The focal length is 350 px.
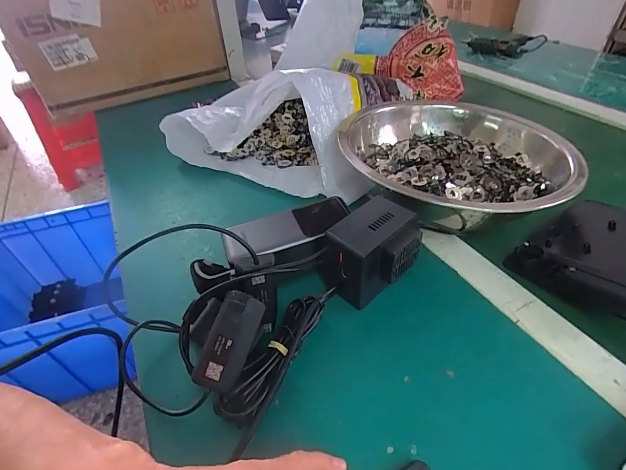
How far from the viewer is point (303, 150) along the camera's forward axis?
54.4cm

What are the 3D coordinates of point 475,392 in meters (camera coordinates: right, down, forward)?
(0.121, 0.117, 0.260)

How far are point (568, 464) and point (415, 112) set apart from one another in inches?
16.01

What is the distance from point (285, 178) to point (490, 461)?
37.3 cm

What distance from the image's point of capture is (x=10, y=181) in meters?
2.07

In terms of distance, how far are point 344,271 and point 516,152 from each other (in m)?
0.32

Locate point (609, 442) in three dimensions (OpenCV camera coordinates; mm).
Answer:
(193, 135, 228)

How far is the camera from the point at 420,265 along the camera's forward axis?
0.36m

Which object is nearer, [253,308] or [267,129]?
[253,308]

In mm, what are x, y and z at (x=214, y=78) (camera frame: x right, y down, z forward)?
(-231, -368, 826)

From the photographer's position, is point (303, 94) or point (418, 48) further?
point (418, 48)

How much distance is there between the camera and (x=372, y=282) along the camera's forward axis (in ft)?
1.01

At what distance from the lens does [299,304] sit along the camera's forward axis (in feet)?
1.02

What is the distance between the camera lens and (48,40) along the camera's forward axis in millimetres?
642

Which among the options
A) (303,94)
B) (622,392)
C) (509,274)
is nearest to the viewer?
(622,392)

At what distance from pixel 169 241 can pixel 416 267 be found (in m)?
0.28

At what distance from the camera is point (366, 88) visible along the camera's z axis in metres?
0.49

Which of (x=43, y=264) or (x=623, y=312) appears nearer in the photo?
(x=623, y=312)

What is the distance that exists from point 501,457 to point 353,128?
351 mm

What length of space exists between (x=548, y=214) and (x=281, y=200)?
12.45 inches

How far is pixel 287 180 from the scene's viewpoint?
47.5 cm

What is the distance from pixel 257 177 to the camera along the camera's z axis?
49.5cm

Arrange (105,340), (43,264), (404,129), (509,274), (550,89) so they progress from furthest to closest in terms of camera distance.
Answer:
1. (43,264)
2. (105,340)
3. (550,89)
4. (404,129)
5. (509,274)
